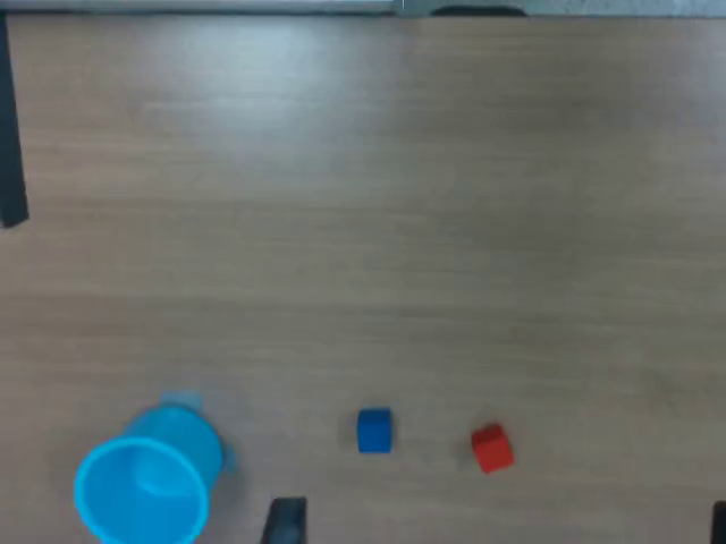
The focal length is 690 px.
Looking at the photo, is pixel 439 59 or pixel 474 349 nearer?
pixel 439 59

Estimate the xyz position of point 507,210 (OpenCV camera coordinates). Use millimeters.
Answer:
(107, -47, 511)

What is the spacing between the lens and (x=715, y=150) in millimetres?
490

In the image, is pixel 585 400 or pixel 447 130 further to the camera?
pixel 585 400

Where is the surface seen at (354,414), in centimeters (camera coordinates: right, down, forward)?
(-0.6, 11.4, 56.2)

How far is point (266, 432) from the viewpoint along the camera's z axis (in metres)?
0.571

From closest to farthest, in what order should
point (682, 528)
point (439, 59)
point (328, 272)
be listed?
point (439, 59) → point (328, 272) → point (682, 528)

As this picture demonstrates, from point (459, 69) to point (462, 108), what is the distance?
26 mm

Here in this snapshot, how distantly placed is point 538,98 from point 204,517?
1.261 feet

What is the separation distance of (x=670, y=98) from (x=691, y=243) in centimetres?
10.5

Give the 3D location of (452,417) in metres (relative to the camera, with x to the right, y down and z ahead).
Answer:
(0.072, 0.115, 0.557)

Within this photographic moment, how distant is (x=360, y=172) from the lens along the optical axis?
0.510m

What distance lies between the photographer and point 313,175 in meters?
0.513

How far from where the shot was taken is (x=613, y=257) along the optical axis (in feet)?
1.689

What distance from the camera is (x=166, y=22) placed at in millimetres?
492

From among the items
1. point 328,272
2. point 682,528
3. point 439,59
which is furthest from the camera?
point 682,528

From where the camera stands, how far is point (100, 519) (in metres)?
0.527

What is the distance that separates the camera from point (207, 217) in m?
0.526

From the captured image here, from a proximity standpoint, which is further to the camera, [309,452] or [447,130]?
[309,452]

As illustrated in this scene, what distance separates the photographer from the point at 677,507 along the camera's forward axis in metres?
0.566

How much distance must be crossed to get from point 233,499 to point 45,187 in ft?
0.962

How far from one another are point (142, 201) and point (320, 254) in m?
0.140

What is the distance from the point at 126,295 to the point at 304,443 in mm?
186
